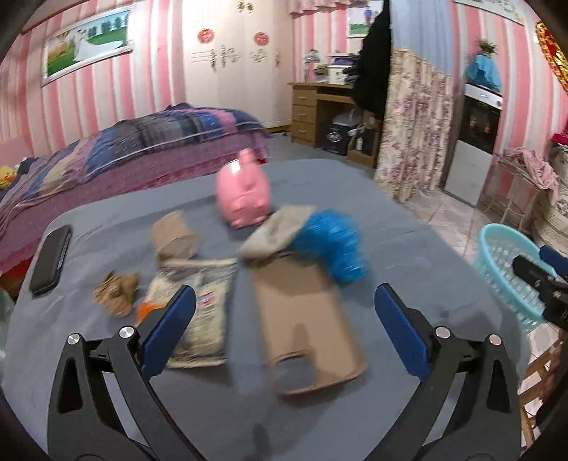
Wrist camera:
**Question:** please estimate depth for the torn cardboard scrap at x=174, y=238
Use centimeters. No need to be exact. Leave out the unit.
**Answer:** 22

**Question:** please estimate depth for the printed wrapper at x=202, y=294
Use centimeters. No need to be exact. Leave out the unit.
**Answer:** 20

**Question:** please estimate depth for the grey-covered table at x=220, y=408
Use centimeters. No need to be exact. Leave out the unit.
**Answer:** 12

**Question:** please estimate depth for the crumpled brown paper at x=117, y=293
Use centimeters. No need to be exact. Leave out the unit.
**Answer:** 16

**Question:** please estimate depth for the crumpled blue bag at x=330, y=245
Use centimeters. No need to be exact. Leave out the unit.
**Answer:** 21

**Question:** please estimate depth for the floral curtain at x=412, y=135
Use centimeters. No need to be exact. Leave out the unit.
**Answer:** 99

